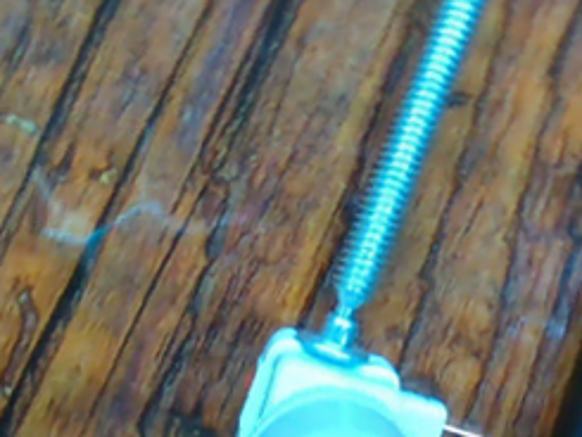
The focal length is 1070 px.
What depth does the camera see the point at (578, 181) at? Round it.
36 centimeters

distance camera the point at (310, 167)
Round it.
36 centimeters

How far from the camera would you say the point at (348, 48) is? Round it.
36 centimeters

